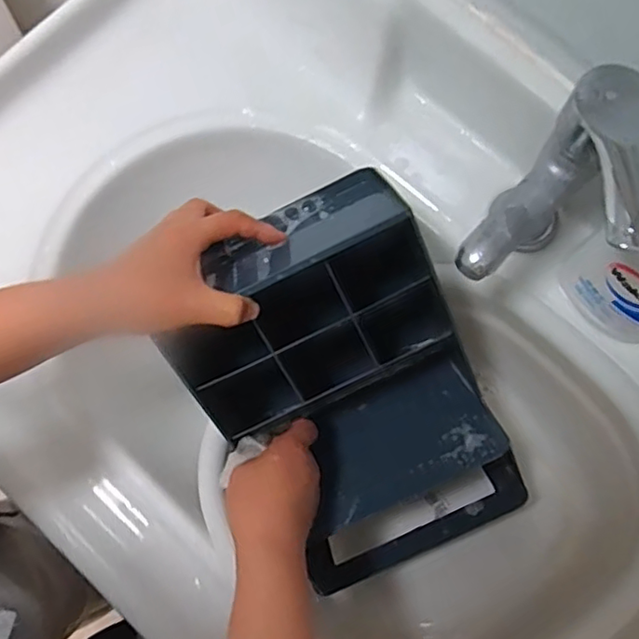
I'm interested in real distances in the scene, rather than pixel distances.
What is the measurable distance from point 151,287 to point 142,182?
210mm

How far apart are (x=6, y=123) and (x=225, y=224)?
0.826ft

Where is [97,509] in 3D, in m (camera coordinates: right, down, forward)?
(-0.164, 0.140, 0.443)

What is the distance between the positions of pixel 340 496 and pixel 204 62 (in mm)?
382

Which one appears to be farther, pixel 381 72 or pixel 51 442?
pixel 381 72

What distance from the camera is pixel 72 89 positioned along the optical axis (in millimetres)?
518

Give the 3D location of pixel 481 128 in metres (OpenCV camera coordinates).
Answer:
(0.133, -0.157, 0.501)

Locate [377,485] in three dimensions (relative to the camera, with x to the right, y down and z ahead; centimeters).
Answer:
(4.2, 12.0, 43.2)

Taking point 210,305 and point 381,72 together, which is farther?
point 381,72

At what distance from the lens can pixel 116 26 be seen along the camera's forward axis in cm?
52.9

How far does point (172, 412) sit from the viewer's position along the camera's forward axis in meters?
0.514

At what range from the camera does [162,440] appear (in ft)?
1.627

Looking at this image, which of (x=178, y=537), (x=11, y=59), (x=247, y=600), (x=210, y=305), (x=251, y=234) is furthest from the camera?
(x=11, y=59)

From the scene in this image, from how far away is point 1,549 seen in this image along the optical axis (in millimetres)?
545

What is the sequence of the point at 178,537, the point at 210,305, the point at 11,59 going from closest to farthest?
the point at 210,305
the point at 178,537
the point at 11,59

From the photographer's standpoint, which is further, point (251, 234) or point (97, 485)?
point (97, 485)

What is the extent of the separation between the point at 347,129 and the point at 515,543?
37.5cm

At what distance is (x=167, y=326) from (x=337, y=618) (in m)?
0.279

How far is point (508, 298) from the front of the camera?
47.9cm

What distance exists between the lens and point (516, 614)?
446 mm

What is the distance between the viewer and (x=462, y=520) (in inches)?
17.78

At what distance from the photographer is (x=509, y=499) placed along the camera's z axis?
0.450 metres

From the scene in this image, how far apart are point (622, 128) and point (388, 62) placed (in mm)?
234
